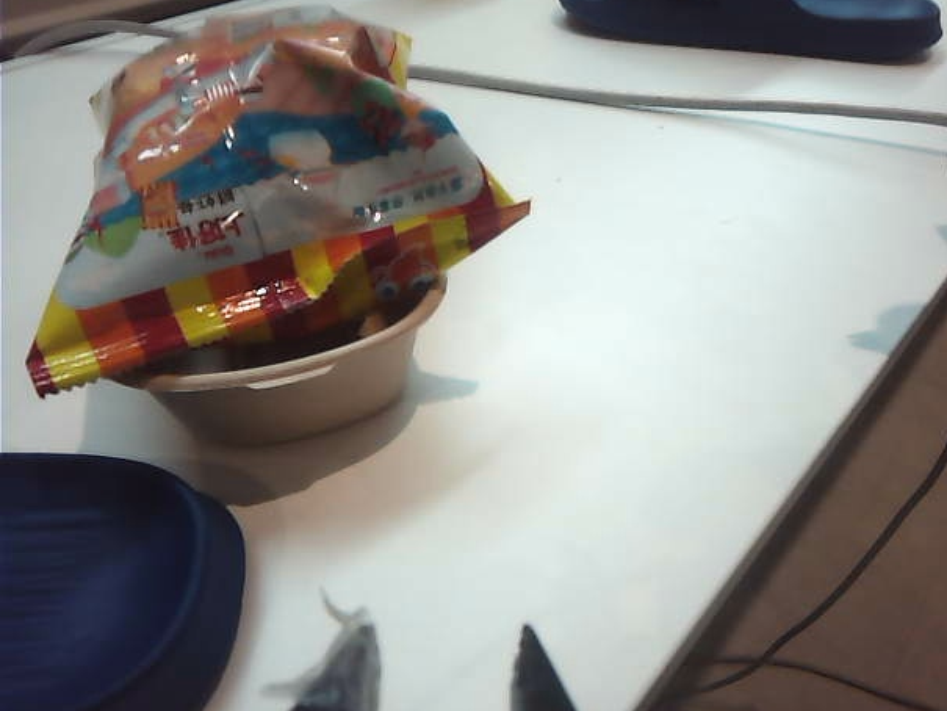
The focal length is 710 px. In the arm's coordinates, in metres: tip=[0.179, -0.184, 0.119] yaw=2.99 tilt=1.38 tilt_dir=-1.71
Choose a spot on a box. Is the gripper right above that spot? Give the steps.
Box: pixel (290, 397)
Spot straight below the gripper: below the image
Offset right in the image ≈ -0.061 m
Offset up in the image ≈ 0.109 m
Image right, in the arm's axes = (cos(yaw), sin(yaw)) = (cos(2.99), sin(2.99)) = (-0.989, 0.151)
Image up, in the arm's axes = (-sin(yaw), cos(yaw)) = (-0.151, -0.989)
Move = offset right * image right + offset up * image up = -0.061 * (-0.989, 0.151) + 0.109 * (-0.151, -0.989) = (0.044, -0.117) m
Target = tip + move = (0.179, -0.184) + (0.044, -0.117) = (0.223, -0.301) m
Length of the move = sqrt(0.044^2 + (-0.117)^2) = 0.125 m
Lined up (within 0.02 m)? 0.125 >= 0.02, so no
